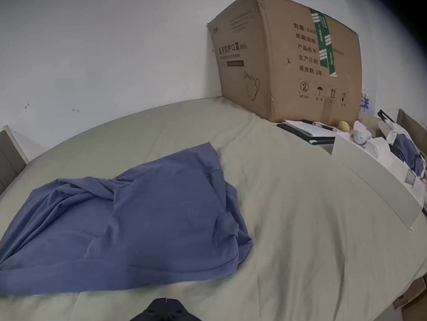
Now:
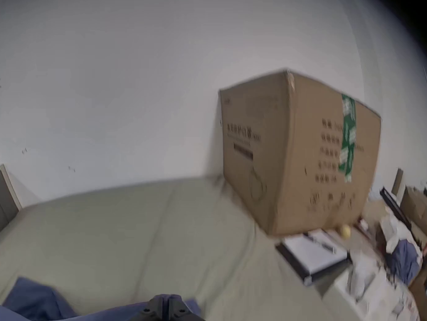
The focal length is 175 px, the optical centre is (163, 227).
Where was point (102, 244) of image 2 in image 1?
[113, 144]
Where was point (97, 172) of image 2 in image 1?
[101, 108]
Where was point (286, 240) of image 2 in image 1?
[286, 121]
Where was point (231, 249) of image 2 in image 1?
[236, 126]
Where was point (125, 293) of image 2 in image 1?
[141, 160]
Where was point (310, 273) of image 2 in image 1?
[314, 137]
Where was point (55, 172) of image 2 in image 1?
[60, 116]
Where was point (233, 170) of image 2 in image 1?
[230, 85]
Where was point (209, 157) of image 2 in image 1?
[206, 81]
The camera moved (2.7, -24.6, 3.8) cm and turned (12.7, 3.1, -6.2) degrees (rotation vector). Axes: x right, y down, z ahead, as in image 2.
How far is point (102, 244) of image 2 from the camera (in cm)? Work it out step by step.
Same point in image 1: (113, 144)
Lens distortion: too large to triangulate
Estimated depth ≈ 58.6 cm
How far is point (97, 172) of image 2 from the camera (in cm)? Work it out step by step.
Same point in image 1: (101, 108)
Lens distortion: too large to triangulate
Estimated depth ≈ 99.5 cm
